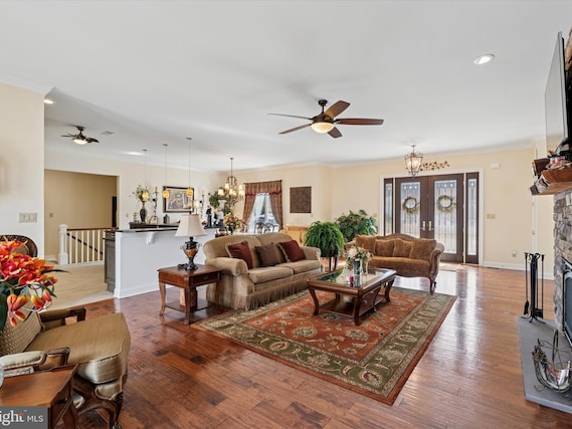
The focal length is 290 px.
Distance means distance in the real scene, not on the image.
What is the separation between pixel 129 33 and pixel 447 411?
3.79m

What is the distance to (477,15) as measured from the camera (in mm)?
2193

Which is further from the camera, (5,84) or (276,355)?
(5,84)

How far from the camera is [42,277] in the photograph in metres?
1.24

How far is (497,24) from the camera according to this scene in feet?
7.51

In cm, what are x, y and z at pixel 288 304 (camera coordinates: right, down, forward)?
(4, 127, 414)

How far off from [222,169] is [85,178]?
4.11m

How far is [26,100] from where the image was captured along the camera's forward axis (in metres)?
3.57

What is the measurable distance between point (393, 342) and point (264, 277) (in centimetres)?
181

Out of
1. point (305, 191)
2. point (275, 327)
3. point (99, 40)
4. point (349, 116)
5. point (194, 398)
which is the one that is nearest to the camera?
point (194, 398)

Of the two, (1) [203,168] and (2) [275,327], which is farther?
(1) [203,168]

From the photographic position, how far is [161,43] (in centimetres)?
270

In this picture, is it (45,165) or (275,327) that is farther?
(45,165)

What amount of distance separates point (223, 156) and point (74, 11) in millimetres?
5573

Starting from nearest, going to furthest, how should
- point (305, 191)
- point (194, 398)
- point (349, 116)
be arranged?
1. point (194, 398)
2. point (349, 116)
3. point (305, 191)

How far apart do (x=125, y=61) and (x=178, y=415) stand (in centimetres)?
318

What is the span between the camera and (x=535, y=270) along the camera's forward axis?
10.9 feet

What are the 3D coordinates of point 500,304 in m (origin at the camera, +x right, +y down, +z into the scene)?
(3.01, 1.27, 3.99)

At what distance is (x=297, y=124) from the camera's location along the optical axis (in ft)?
16.1

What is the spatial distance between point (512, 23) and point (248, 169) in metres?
8.62

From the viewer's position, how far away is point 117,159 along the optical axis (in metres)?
8.05

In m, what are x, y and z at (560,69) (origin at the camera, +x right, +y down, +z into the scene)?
(2.05, -1.08, 2.10)

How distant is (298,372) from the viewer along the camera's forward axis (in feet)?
8.00
